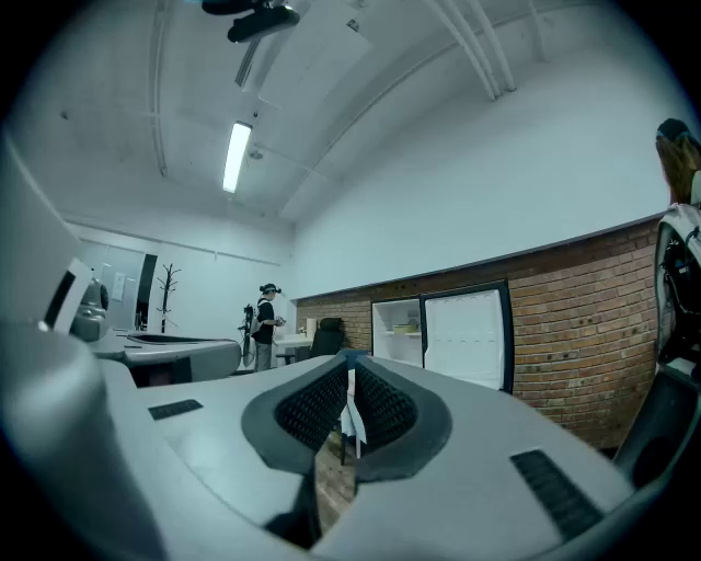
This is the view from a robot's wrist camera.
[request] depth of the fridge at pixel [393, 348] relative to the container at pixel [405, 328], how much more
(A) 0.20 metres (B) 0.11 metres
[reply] A
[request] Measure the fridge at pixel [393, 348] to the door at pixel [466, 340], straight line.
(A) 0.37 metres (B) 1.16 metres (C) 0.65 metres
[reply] C
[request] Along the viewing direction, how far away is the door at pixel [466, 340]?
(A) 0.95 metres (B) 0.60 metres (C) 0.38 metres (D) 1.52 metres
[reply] B
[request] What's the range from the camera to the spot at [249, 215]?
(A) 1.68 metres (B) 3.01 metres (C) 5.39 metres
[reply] B
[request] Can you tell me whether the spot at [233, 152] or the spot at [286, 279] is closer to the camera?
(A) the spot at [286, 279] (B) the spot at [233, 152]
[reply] B
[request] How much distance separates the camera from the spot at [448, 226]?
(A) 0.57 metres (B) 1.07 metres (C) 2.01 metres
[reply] B
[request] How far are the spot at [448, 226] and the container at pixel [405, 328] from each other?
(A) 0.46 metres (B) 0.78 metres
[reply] B
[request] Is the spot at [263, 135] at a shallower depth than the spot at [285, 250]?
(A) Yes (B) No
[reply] A
